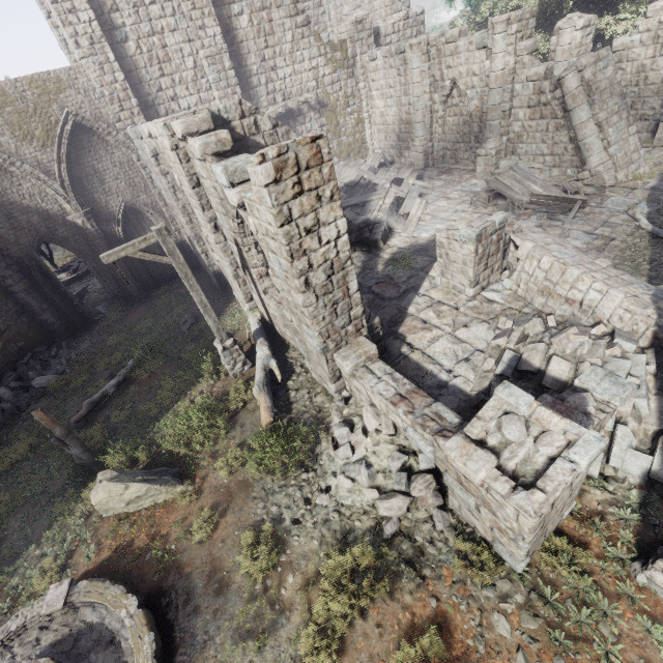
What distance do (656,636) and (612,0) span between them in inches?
1077

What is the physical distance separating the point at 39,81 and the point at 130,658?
19.2 m

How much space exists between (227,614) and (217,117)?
37.0 feet

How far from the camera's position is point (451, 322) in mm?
9227

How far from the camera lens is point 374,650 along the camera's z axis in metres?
4.66

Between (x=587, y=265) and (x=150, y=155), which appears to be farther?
(x=150, y=155)

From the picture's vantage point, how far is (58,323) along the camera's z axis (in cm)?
1644

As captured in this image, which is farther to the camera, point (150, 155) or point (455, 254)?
point (150, 155)

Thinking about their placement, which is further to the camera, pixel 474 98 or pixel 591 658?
pixel 474 98

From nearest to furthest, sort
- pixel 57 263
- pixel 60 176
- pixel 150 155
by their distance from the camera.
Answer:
1. pixel 150 155
2. pixel 60 176
3. pixel 57 263

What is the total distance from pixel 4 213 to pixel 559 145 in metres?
24.0

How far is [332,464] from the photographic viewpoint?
22.6 ft

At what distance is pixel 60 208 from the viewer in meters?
15.3

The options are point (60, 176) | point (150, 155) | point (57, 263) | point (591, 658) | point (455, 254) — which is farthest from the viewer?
point (57, 263)

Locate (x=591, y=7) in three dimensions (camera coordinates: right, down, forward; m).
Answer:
(13.98, -17.44, 17.86)

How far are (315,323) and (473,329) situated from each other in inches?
179

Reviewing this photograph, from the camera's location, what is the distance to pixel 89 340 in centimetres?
1603

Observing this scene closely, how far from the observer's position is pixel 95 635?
5.42 m

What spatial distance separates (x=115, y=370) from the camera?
13.0 metres

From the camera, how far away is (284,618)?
518 cm

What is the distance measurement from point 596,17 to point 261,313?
20.8 meters

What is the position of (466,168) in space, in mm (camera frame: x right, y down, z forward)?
(7468, -9013, 18312)

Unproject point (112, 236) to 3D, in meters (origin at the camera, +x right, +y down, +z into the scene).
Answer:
(-11.22, -4.85, 16.97)
